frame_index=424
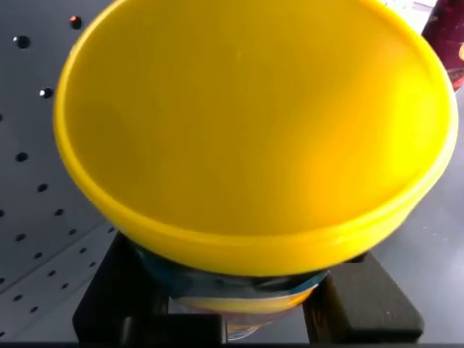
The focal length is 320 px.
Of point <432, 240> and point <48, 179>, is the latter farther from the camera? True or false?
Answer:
False
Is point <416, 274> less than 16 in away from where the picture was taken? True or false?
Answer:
True
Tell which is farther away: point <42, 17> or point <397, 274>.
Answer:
Point <397, 274>
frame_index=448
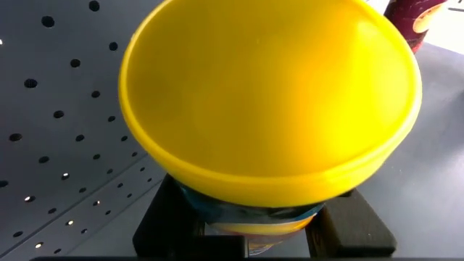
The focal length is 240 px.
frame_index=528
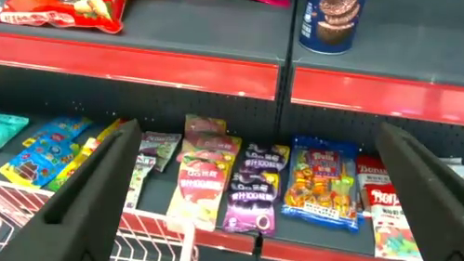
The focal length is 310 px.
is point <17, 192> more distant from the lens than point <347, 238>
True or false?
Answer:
False
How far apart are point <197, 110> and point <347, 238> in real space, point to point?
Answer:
Approx. 18.5 in
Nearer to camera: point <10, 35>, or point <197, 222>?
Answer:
Point <10, 35>
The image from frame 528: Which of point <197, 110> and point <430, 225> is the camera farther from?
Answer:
Point <197, 110>
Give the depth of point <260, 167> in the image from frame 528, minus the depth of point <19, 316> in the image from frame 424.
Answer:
20.3 in
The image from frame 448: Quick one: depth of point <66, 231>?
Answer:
Approx. 8.7 in
